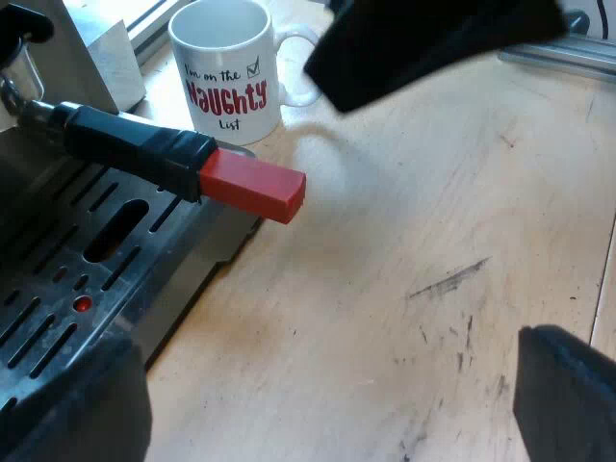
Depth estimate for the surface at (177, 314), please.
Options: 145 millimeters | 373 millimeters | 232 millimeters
373 millimeters
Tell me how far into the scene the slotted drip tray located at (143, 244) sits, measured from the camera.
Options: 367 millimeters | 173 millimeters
367 millimeters
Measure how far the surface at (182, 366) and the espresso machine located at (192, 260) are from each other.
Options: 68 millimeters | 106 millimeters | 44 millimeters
68 millimeters
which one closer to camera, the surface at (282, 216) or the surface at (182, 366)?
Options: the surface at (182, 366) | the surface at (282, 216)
the surface at (282, 216)
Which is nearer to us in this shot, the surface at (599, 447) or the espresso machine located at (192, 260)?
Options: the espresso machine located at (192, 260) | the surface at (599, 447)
the surface at (599, 447)
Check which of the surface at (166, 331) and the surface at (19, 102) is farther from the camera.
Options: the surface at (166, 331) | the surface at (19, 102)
the surface at (166, 331)
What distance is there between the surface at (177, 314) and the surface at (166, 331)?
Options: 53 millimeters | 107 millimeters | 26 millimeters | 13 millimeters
13 millimeters
